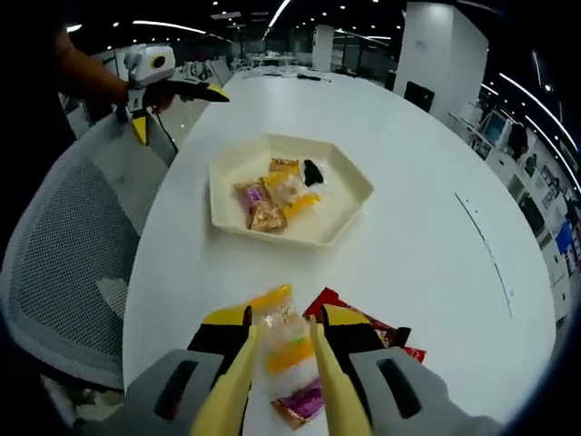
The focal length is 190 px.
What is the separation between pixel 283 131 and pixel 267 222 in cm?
26.6

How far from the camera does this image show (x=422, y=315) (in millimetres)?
154

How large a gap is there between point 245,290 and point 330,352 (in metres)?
0.128

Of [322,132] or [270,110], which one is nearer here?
[322,132]

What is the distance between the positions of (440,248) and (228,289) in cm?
28.2

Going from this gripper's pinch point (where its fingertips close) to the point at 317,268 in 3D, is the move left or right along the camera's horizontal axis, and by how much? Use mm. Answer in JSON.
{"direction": "right", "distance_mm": 20}

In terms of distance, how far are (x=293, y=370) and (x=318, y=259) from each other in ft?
0.376

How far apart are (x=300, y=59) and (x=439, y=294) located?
6.241 meters

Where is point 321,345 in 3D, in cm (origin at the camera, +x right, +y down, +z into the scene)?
(1.4, 5.1, 6.7)

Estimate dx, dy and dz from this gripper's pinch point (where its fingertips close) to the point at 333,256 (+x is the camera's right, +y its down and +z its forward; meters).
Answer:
(0.039, -0.019, 0.073)

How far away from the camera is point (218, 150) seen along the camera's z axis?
0.328 meters

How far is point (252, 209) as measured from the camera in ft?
0.693

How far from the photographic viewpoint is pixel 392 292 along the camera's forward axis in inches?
6.82

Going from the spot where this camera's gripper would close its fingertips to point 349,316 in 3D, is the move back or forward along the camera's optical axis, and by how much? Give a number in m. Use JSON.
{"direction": "back", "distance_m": 0.041}

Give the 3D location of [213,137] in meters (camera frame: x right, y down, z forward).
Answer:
(-0.158, -0.183, 0.363)

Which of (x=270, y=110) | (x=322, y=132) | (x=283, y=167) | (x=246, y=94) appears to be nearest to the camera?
(x=283, y=167)

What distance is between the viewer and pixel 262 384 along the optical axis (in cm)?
11.8

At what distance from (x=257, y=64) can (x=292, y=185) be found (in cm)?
567.4

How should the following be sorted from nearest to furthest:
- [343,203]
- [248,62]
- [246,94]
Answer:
1. [343,203]
2. [246,94]
3. [248,62]

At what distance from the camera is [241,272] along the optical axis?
18.5 centimetres

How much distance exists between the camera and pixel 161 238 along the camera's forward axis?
20.4 cm

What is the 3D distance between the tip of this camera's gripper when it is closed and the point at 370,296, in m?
0.088

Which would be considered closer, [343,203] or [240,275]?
[240,275]

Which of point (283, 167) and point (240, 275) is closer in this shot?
point (240, 275)

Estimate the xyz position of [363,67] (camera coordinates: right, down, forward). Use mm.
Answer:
(2215, -4493, 3866)

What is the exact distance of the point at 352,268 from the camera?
0.192m

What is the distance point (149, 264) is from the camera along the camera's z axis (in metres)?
0.181
